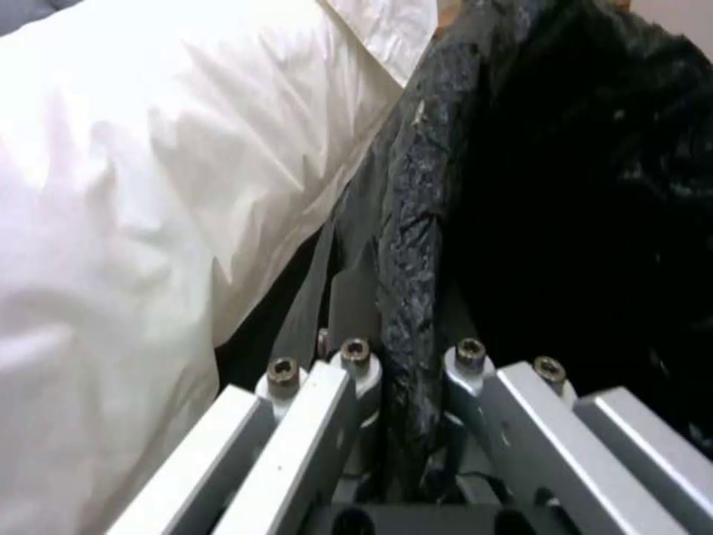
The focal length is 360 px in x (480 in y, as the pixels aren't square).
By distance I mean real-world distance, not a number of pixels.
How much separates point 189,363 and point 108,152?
0.429 feet

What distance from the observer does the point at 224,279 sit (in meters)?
0.33

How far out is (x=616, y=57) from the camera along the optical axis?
0.490 feet

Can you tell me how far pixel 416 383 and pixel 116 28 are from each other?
1.096ft

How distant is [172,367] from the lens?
0.908ft

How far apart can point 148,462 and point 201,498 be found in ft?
0.85

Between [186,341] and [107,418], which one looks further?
[186,341]

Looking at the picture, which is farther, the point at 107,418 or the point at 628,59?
the point at 107,418

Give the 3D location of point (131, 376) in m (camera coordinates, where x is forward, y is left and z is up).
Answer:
(0.249, 0.157, -0.057)

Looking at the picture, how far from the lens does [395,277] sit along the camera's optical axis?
0.10 meters

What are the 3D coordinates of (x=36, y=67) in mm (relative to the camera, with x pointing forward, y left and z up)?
(235, 210, 99)

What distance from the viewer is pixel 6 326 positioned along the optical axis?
194 millimetres

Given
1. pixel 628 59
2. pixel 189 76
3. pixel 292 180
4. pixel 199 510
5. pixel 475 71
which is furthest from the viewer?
pixel 292 180

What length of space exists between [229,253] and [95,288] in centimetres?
11.6

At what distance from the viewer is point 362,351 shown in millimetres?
93

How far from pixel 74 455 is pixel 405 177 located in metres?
0.25

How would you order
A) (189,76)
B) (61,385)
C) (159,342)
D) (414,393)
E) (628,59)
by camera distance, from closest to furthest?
(414,393)
(628,59)
(61,385)
(159,342)
(189,76)

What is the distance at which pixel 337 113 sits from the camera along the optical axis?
0.53 metres

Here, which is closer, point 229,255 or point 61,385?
point 61,385

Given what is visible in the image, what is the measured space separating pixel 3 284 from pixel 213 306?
0.460 ft

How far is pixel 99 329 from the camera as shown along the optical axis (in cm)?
23.2

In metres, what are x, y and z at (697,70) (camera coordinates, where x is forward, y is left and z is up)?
(0.149, -0.142, 0.061)

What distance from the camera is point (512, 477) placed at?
80mm
